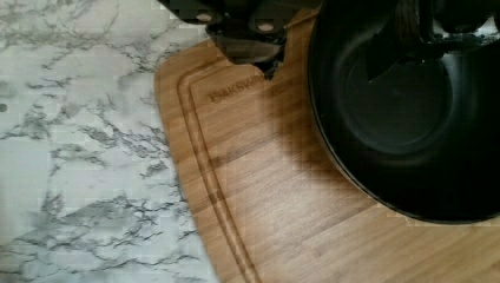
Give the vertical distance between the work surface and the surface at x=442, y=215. 3 inches.
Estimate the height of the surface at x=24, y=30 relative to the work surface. 0 inches.
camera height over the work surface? 11 inches.
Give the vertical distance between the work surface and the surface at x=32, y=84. 0 inches.
